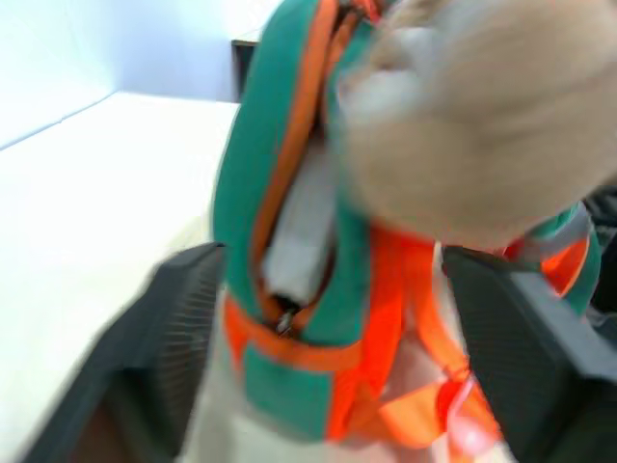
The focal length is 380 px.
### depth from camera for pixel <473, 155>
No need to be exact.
The z-distance from the camera to pixel <473, 155> is 3 in.

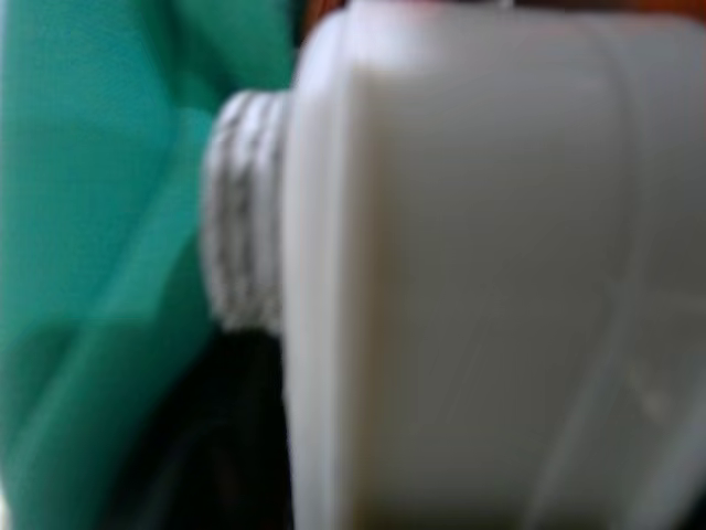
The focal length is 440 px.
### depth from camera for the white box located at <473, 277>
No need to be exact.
The z-distance from the camera to the white box located at <473, 277> is 2 in.

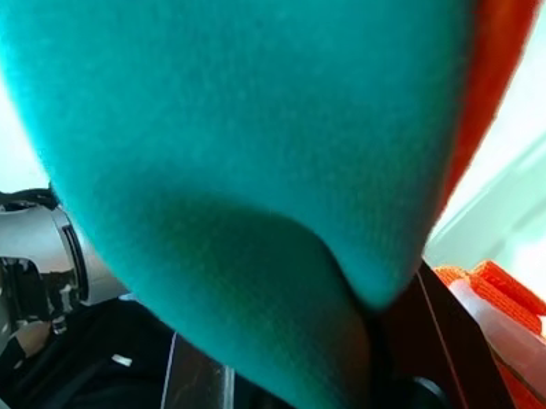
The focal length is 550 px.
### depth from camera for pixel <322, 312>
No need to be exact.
The z-distance from the camera to pixel <322, 312> is 2 in.

